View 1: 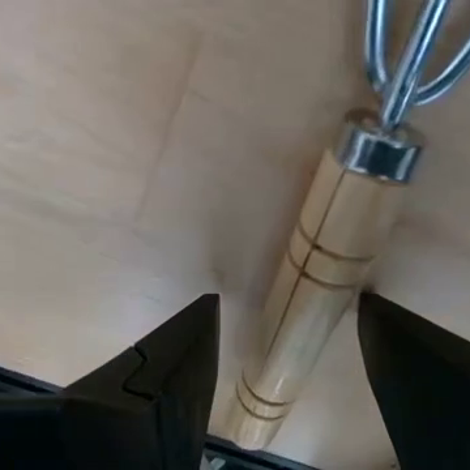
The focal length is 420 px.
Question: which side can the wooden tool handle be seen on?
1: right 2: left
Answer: 1

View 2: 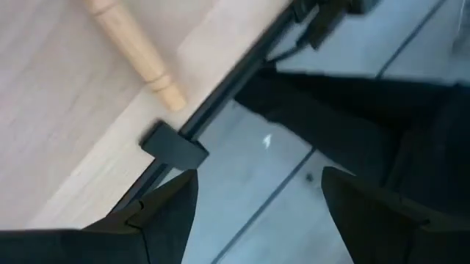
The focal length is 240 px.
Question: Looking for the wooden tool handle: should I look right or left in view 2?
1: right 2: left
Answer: 2

